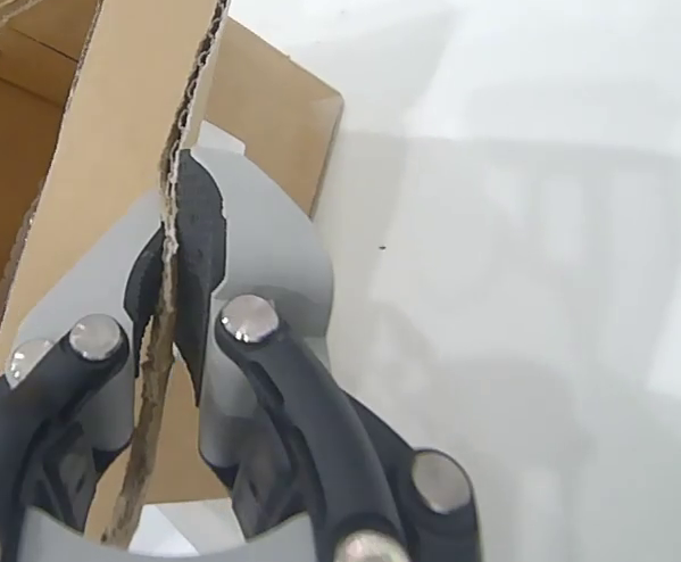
Point (517, 554) appears at a camera distance of 230 mm.
Measured from the camera, point (297, 40) is 340 mm away.
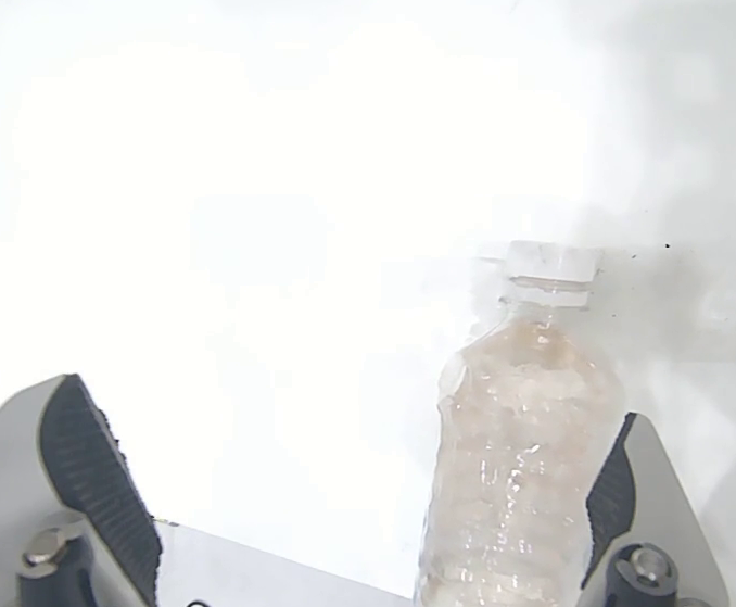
Point (71, 167) appears at a camera distance of 272 mm.
Measured from the camera, point (48, 74) is 268 mm away.
